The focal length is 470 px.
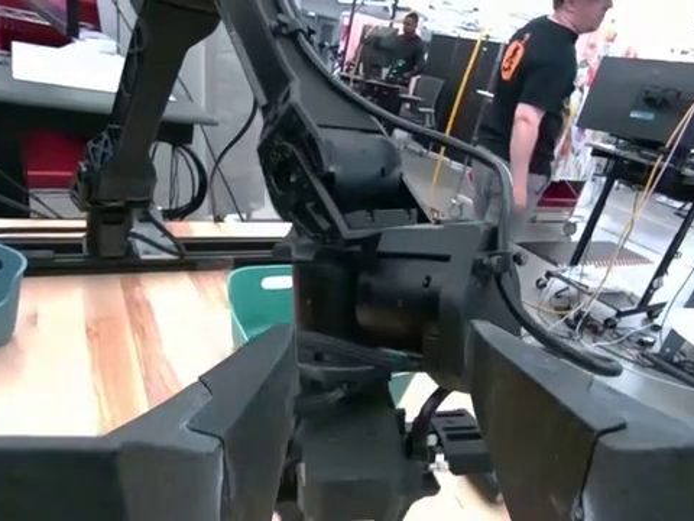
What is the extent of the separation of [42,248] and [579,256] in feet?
11.073

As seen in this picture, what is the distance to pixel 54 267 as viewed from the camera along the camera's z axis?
0.562 meters

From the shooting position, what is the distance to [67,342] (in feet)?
1.516

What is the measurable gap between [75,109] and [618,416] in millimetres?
999

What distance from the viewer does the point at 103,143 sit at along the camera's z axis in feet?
1.664

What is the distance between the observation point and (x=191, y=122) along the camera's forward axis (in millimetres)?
929

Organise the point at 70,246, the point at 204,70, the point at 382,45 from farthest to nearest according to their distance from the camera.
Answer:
the point at 382,45
the point at 204,70
the point at 70,246

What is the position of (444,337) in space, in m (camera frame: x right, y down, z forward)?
(0.041, 0.033, 0.201)

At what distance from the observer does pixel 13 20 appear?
1684 millimetres

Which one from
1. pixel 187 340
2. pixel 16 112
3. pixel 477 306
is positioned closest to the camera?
pixel 477 306

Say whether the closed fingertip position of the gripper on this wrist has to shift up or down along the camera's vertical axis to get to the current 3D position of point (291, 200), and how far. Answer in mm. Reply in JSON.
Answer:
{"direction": "up", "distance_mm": 51}

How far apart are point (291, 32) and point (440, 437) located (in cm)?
25.9

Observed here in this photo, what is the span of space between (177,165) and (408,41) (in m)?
3.801

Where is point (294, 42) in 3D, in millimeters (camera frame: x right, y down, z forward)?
(-32, -131, 282)

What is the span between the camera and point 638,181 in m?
2.724

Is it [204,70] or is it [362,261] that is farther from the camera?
[204,70]

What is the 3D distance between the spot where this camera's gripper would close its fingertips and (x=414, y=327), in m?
0.107

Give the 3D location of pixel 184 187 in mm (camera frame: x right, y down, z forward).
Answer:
(-505, -226, 1444)

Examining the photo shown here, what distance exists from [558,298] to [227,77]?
7.896 ft

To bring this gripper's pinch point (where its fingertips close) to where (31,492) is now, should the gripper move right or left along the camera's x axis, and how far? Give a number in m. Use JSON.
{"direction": "left", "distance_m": 0.032}

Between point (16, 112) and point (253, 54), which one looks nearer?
point (253, 54)

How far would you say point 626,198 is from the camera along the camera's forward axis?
3683mm

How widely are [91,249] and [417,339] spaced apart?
1.691 feet

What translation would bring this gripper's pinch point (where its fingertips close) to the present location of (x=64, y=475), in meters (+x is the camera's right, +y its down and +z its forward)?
(-0.029, -0.003, -0.075)

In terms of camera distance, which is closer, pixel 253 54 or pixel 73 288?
pixel 253 54

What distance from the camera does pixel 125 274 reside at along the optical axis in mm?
605

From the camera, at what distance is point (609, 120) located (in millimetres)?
2775
